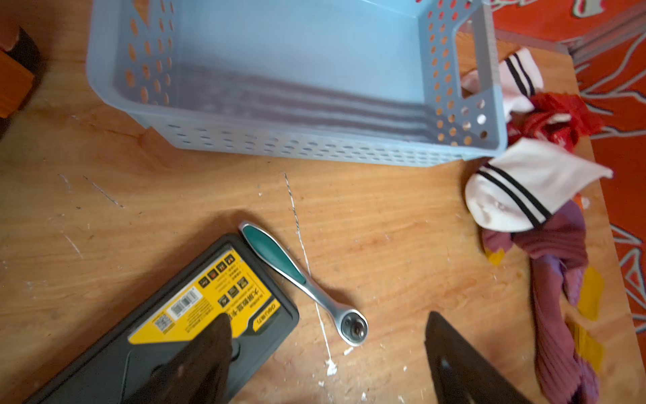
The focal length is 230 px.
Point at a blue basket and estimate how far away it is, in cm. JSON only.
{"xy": [313, 79], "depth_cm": 23.5}
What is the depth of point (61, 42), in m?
0.173
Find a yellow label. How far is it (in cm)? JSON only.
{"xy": [274, 305], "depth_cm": 17.4}
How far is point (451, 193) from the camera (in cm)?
28.4
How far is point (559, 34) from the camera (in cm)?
43.1
